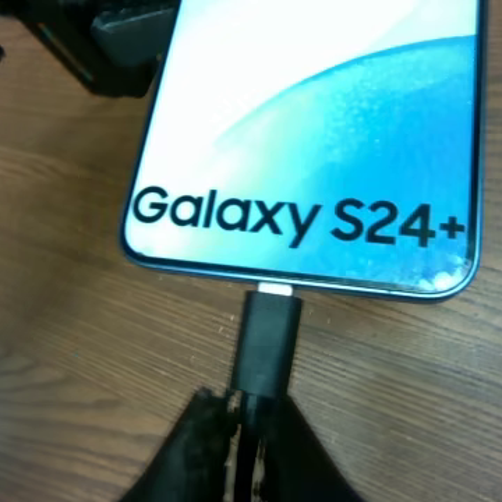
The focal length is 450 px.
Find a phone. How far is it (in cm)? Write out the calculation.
Location: (307, 183)
Opposite edges: (143, 142), (481, 150)
Size in pixels = √((481 − 143)² + (150 − 142)²) = 338 px
Actual size ≈ 7.2 cm
Distance = focal length × actual size ÷ size in pixels = 450 × 7.2 ÷ 338 = 9.6 cm
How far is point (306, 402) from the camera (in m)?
0.278
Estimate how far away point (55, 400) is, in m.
0.335
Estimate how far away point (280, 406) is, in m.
0.082
